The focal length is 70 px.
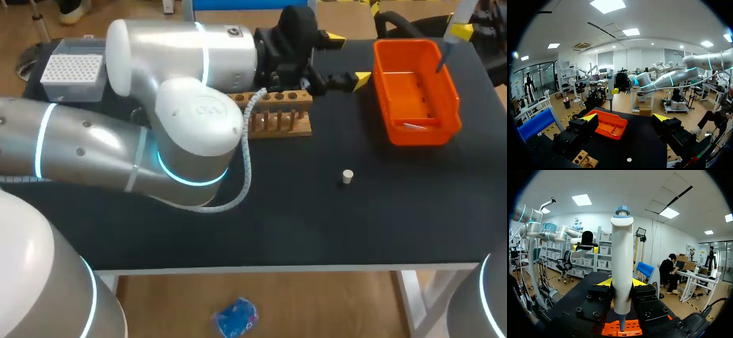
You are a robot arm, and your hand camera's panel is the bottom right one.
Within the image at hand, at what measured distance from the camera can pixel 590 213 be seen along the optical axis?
8.582 ft

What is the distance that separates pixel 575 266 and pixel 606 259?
48.43 inches

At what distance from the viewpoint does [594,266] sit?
7.005ft

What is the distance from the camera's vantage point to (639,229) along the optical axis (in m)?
1.987

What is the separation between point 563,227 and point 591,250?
5.319 ft

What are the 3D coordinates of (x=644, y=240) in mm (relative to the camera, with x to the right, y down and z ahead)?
(699, -373, 2282)

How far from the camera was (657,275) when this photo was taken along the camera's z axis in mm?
353

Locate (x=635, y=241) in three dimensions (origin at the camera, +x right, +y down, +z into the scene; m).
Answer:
(0.408, -0.301, 2.215)

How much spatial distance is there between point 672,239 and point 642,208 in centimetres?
212.9

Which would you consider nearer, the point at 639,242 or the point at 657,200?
the point at 657,200

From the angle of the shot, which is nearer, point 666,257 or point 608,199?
point 608,199

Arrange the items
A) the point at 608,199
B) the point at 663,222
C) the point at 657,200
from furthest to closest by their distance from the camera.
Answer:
1. the point at 663,222
2. the point at 608,199
3. the point at 657,200

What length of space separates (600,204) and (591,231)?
3.525 ft

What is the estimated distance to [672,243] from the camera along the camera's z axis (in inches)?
116.62

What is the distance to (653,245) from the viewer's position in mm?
2852

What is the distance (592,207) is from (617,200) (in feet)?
3.556

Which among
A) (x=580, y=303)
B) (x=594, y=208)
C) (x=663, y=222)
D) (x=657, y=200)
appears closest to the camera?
(x=580, y=303)

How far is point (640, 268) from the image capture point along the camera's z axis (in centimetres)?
55.3

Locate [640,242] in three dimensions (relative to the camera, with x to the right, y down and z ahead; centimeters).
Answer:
(70.6, -36.8, 277.6)

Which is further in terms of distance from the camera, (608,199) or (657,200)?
(608,199)

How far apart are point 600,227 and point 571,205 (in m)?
1.686

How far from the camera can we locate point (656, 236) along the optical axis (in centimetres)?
287.3

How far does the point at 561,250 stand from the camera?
86.80 inches
